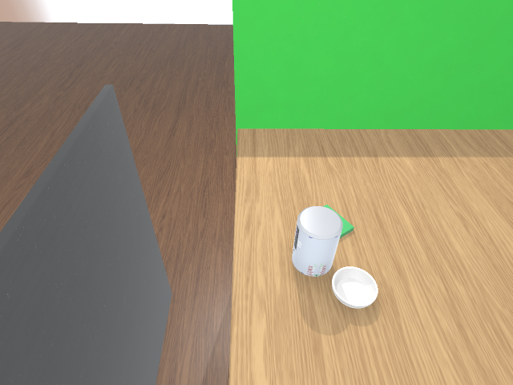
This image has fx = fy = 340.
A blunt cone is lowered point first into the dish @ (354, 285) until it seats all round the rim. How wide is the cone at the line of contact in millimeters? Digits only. 69
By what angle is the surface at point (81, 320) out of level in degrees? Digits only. 90
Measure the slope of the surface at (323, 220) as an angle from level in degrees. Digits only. 0
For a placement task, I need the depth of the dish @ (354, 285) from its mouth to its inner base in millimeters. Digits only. 18
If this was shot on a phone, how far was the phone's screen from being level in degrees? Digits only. 48
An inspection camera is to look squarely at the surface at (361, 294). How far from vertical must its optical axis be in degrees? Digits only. 0
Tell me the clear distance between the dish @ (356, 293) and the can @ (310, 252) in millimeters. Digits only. 15
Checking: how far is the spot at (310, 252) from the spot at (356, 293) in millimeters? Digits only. 110
